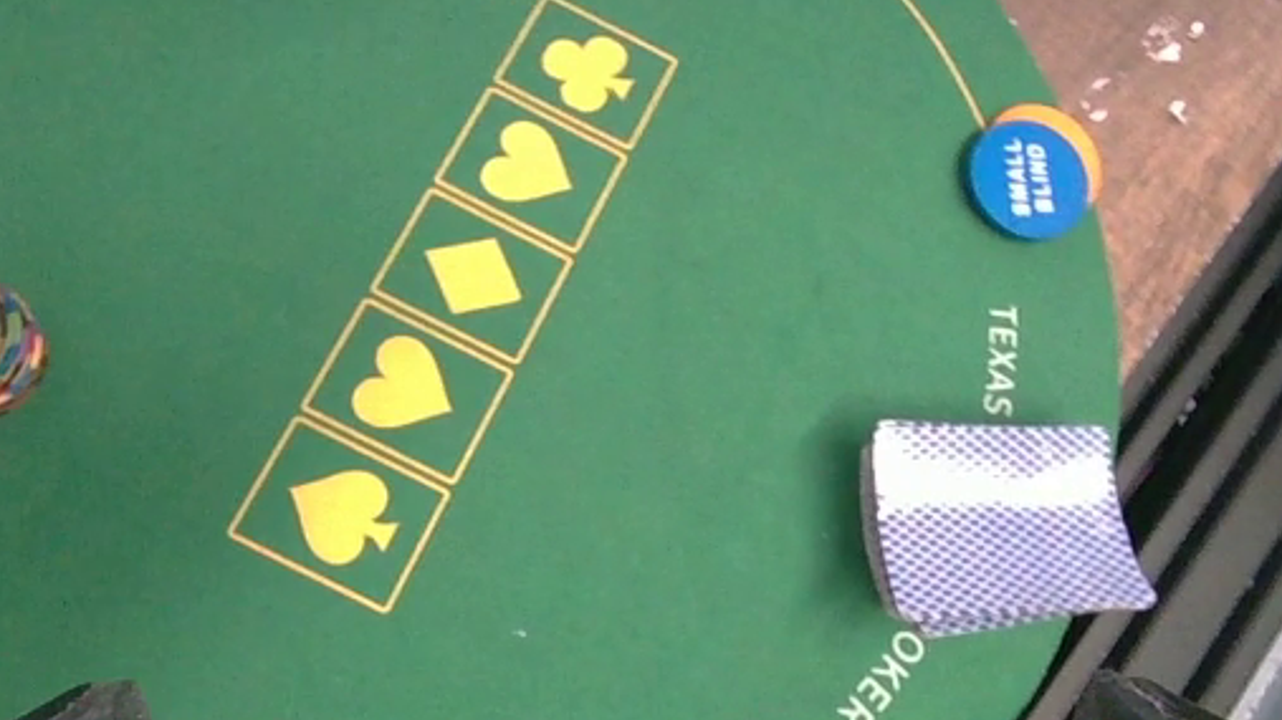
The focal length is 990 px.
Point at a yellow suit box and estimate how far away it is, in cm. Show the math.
Pixel: (474, 269)
Opposite edges: (306, 578), (604, 18)
Size in the image = sqrt((604 - 306)**2 + (578 - 18)**2) = 634 px
True size ~ 22.7 cm
Distance = focal length * true size / size in the image = 990 * 22.7 / 634 = 35.4 cm
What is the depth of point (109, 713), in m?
0.087
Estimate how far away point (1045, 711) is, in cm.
33.9
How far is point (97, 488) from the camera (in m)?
0.305
